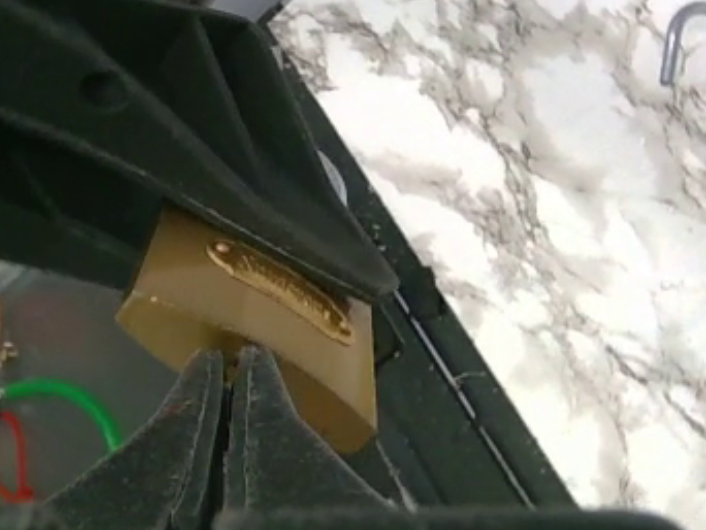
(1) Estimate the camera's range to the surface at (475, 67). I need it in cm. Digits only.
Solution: 59.9
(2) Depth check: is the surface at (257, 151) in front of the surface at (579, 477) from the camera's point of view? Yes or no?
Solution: Yes
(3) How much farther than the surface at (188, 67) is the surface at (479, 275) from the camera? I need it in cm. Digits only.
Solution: 36.3
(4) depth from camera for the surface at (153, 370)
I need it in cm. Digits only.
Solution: 68.6
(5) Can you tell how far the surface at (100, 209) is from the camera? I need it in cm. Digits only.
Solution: 17.7
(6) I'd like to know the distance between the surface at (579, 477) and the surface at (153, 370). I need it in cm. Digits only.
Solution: 36.6
